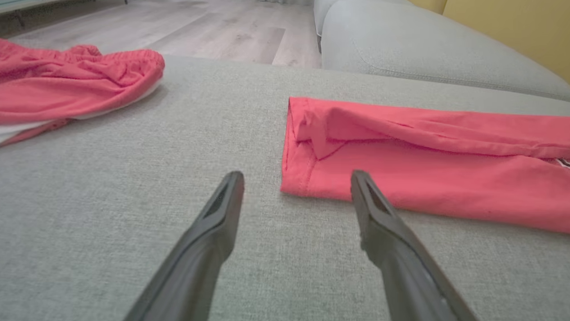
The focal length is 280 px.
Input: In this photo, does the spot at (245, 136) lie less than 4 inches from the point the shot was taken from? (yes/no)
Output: No.
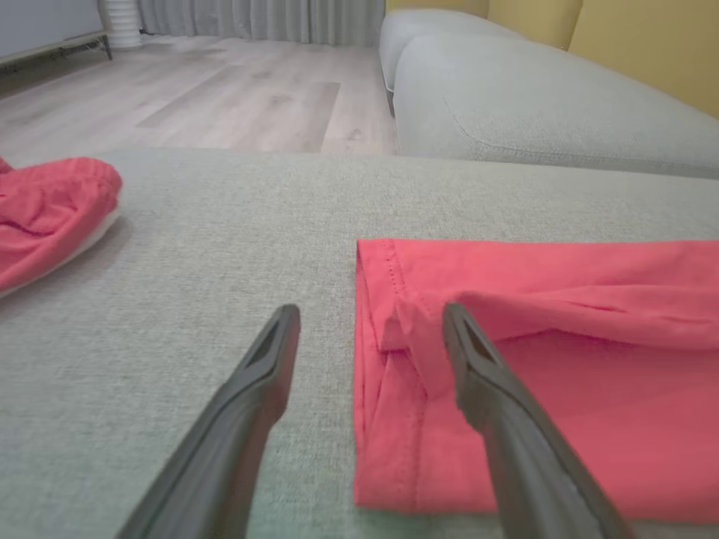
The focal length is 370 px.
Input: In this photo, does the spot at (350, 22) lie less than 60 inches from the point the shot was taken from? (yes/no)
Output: No.
